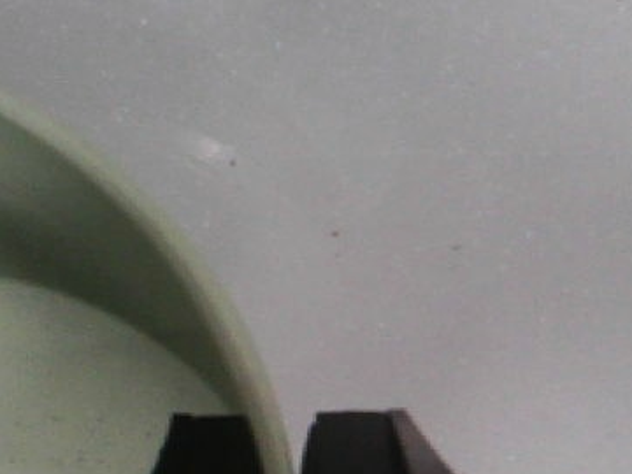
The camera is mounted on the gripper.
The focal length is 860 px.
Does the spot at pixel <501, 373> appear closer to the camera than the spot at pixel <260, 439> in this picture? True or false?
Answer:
false
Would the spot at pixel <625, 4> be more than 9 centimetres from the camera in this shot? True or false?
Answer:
true
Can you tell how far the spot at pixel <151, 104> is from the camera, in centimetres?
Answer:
16.0
